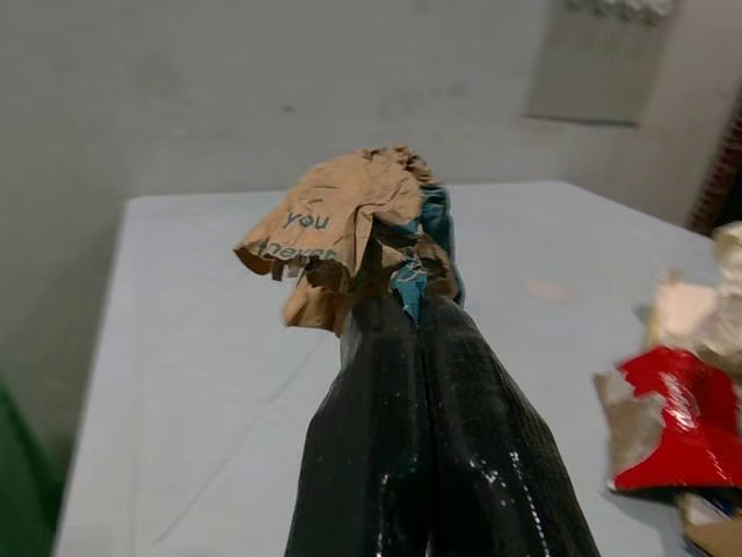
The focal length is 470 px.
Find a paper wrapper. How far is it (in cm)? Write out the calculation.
Pixel: (343, 229)
Opposite edges: (255, 272), (418, 219)
Size in the image = √((418 − 255)² + (272 − 219)²) = 171 px
Real size ≈ 4.4 cm
Depth = focal length × real size ÷ size in the image = 470 × 4.4 ÷ 171 = 12.1 cm
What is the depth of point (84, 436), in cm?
25.7
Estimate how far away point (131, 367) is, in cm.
31.4
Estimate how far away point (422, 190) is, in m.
0.15
